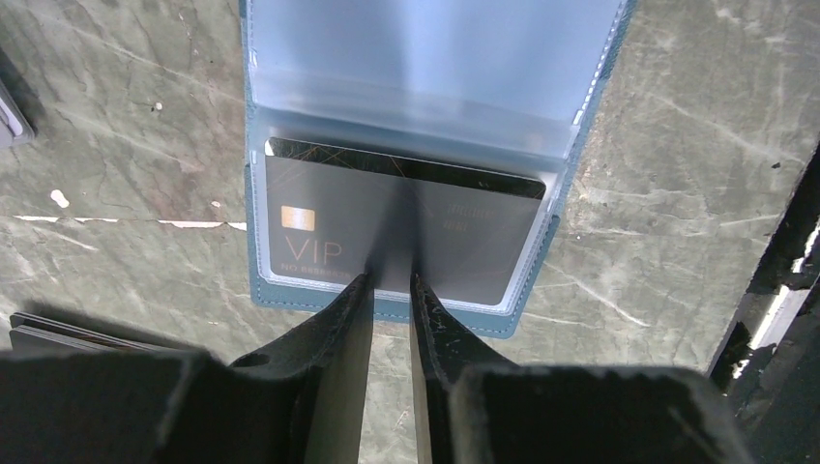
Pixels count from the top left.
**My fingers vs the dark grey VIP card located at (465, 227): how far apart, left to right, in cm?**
Right by 2.5 centimetres.

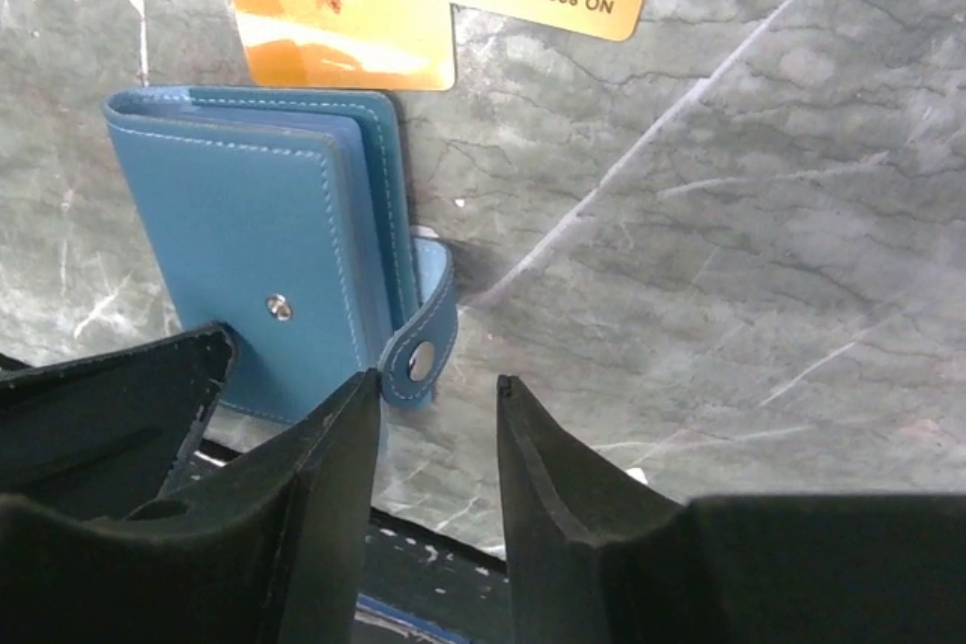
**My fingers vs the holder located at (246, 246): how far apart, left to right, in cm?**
Left by 4.9 centimetres.

